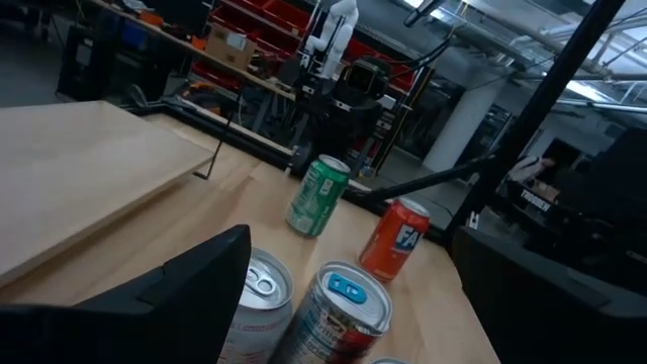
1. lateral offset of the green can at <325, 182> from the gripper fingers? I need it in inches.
0.5 in left
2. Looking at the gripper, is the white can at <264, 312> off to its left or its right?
left
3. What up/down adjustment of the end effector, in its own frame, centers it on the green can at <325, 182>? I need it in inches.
4.1 in down
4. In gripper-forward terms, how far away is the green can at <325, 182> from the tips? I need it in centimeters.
35.6 cm
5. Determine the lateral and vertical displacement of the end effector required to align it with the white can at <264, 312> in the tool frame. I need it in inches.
1.7 in left, 2.7 in down
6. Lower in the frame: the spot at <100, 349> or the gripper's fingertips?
the spot at <100, 349>
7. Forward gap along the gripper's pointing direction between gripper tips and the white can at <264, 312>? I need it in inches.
1.7 in
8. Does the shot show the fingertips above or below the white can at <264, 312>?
above
